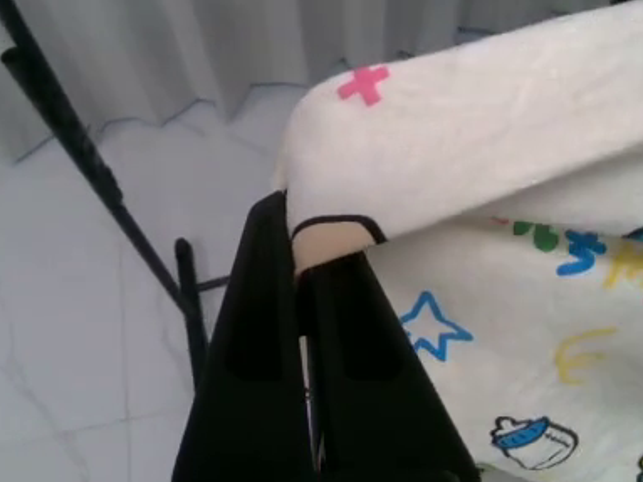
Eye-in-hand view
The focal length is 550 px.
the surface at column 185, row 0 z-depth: 114.4 cm.
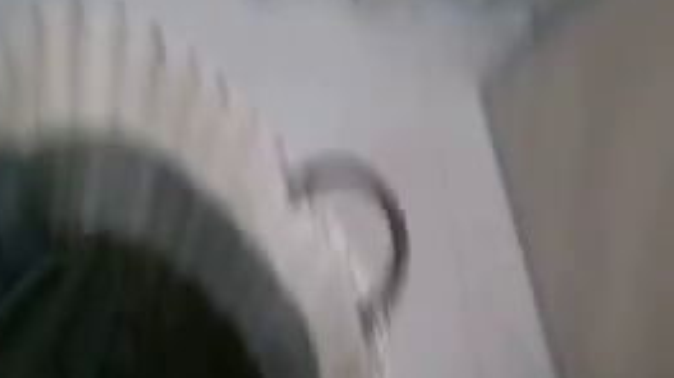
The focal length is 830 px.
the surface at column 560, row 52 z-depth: 133.5 cm.
